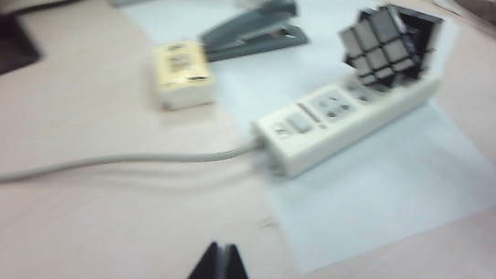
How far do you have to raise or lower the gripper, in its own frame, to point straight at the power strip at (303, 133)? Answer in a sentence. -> For the arm to point straight at the power strip at (303, 133), its up/down shift in the tool frame is 13.4 centimeters down.
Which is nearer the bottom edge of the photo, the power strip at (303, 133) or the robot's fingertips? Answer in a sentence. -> The robot's fingertips are closer to the bottom edge than the power strip at (303, 133).
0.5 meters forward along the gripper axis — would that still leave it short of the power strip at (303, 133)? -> No
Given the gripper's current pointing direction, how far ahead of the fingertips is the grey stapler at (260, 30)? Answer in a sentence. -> Looking down the gripper's axis, the fingertips are behind the grey stapler at (260, 30) by 39.0 centimeters.
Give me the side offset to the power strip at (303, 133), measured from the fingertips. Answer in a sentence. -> Laterally, the power strip at (303, 133) lies away from the gripper tips by 4.2 centimeters right.
